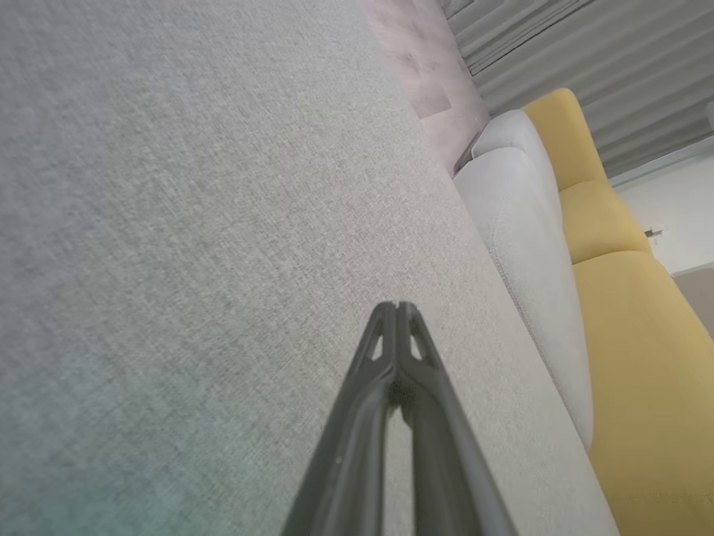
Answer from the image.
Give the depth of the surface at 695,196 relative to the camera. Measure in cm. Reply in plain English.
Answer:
The photo places the surface at 695,196 at a depth of 204 centimeters.
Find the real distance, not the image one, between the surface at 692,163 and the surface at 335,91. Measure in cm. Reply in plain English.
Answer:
Going straight from the surface at 692,163 to the surface at 335,91 covers 344 centimeters.
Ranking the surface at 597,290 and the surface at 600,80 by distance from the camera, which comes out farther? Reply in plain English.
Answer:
From the camera's viewpoint, the farther of the surface at 597,290 and the surface at 600,80 is the surface at 600,80.
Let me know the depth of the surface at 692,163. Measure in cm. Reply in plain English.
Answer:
The photo places the surface at 692,163 at a depth of 247 centimeters.
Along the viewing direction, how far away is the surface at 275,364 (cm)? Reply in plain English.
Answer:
The distance from the camera to the surface at 275,364 comes out to 13 centimeters.
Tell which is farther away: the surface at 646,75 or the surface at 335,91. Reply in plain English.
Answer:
Between the surface at 646,75 and the surface at 335,91, the greater distance from the camera belongs to the surface at 646,75.
